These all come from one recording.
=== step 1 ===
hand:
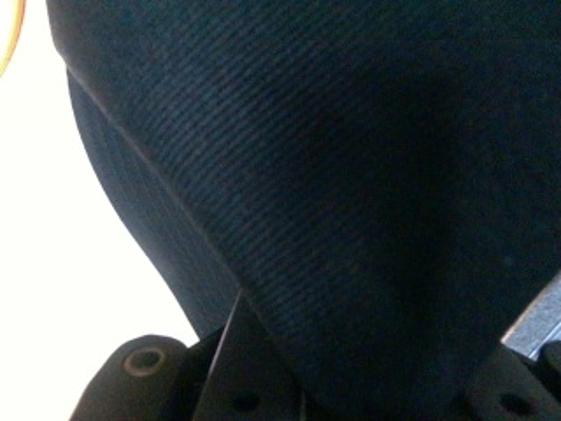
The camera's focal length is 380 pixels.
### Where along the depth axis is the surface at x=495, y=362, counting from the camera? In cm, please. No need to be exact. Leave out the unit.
6

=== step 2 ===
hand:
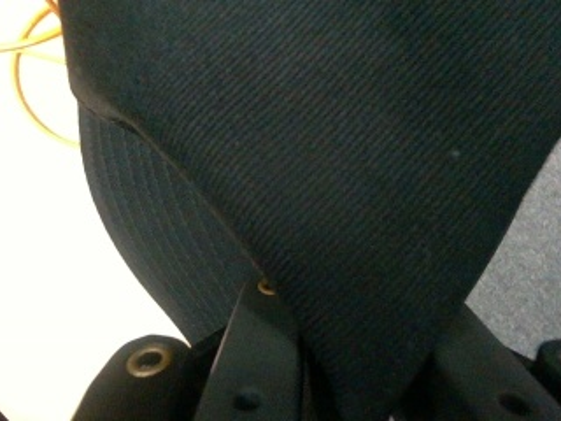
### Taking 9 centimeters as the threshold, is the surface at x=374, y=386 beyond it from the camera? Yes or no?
no

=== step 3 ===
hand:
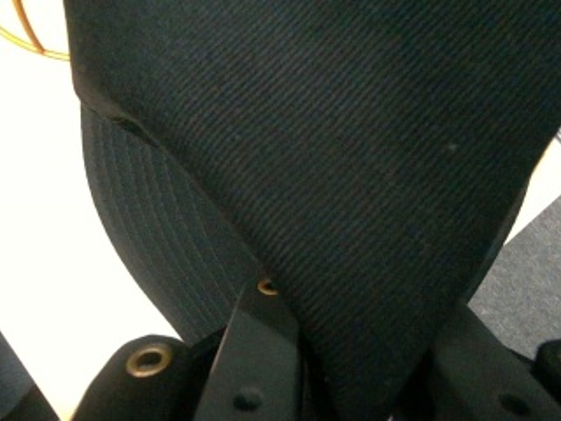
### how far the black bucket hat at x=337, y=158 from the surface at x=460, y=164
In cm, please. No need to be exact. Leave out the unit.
2

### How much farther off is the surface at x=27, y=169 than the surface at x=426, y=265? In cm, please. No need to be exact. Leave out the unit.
33

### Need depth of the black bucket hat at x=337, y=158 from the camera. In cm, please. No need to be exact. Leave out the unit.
7

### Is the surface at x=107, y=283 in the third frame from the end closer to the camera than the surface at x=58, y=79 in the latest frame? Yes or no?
yes

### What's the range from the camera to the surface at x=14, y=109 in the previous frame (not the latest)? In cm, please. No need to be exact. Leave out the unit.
36

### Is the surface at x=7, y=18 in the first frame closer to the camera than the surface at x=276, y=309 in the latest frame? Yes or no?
no

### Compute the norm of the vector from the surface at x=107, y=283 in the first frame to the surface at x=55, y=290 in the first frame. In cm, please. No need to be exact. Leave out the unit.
3

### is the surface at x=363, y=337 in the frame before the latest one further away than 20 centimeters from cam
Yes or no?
no

